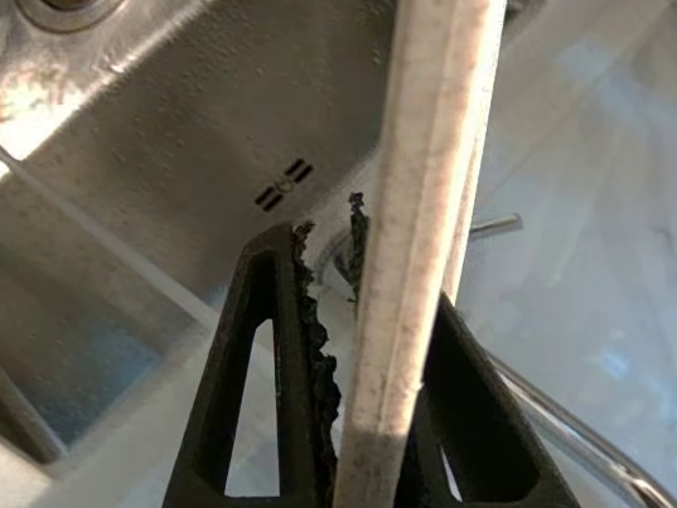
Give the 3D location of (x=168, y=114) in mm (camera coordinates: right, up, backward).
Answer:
(-130, 105, -607)

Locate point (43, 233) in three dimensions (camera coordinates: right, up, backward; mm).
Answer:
(-214, 15, -570)

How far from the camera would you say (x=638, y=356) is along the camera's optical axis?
62.6 centimetres

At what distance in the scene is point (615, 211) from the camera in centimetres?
68.5

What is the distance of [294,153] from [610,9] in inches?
14.00

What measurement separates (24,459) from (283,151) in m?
0.28

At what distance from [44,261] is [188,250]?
0.10 metres

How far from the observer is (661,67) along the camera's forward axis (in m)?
0.76

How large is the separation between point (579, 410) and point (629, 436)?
1.49 inches

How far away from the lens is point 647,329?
636mm

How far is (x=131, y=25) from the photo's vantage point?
0.61 meters

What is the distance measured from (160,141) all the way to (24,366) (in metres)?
0.19

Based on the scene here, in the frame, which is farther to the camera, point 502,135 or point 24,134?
point 502,135

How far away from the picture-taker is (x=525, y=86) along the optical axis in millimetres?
712

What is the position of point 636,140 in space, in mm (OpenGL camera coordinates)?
(247, 95, -717)

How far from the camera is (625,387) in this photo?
0.61 meters

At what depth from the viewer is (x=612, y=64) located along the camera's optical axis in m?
0.75

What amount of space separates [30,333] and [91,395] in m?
0.06

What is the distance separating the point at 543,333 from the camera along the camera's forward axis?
633 millimetres
